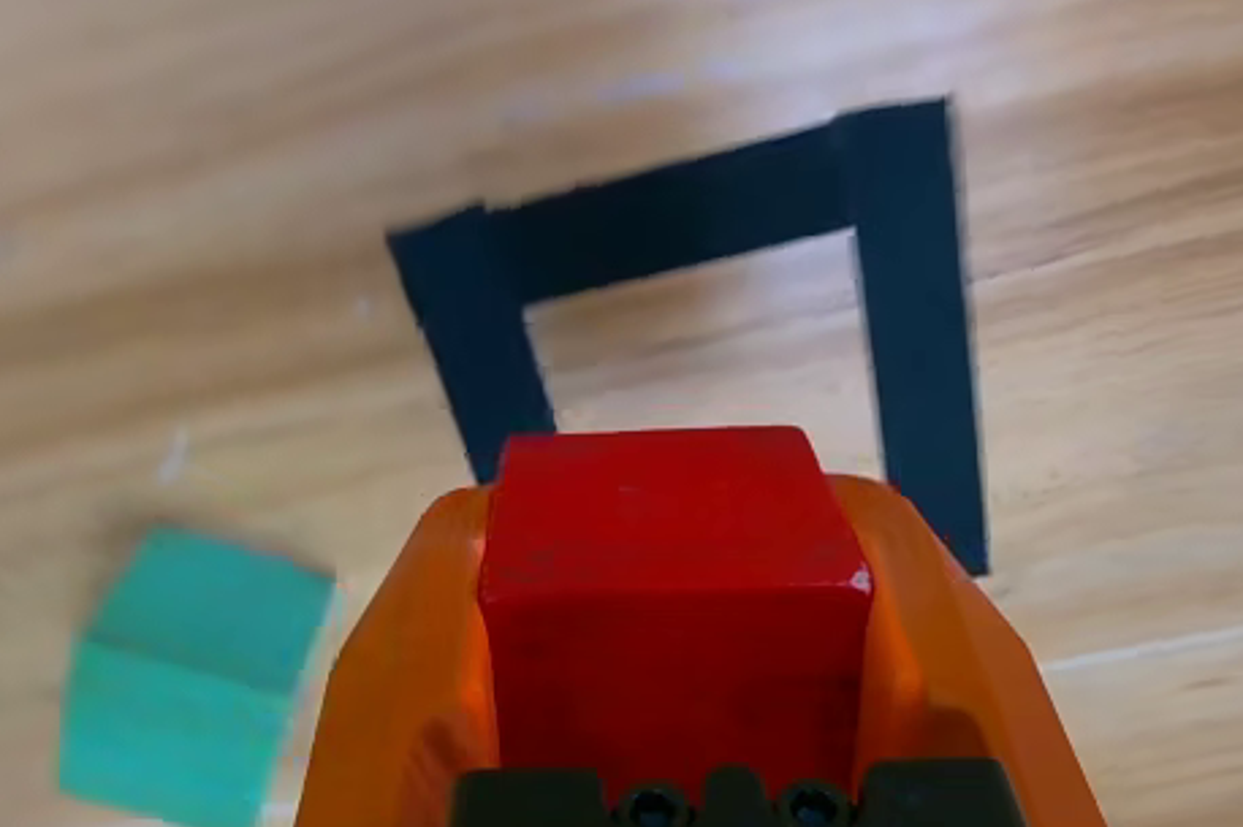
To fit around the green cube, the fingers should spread 40 mm.
